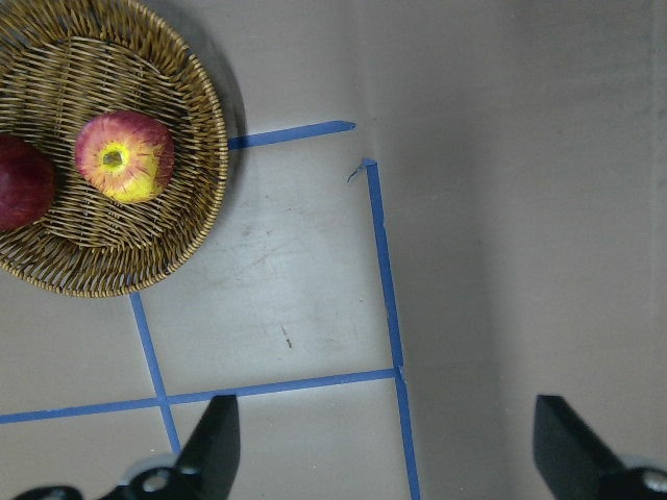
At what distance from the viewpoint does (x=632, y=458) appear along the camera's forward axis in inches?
19.31

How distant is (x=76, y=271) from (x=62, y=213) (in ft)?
0.176

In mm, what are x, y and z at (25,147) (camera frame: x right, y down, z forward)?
(-251, -82, 384)

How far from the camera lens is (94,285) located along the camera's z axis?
0.423m

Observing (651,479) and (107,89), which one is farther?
(107,89)

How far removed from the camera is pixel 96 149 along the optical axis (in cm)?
35.4

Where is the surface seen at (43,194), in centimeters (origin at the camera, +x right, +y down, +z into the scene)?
(-24.3, -4.6, 39.5)

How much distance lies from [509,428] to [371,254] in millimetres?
226

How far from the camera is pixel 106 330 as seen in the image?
468 millimetres

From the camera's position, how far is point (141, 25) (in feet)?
1.212

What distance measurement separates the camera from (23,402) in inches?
19.42

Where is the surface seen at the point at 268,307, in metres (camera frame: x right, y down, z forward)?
(-0.069, 0.054, 0.455)

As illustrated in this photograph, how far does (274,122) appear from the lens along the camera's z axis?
0.408 meters

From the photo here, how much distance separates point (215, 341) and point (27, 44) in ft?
0.973

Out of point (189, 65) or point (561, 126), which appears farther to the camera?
point (561, 126)

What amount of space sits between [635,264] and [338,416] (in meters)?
0.313

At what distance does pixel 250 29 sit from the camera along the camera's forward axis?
387 mm

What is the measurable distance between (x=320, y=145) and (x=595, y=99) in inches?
8.99

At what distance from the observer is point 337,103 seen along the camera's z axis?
40.2 cm

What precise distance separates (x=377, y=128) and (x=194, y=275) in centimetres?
21.2

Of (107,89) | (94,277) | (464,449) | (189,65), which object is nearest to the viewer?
(189,65)

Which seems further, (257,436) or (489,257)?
(257,436)

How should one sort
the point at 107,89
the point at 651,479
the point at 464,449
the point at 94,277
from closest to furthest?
the point at 651,479 → the point at 107,89 → the point at 94,277 → the point at 464,449
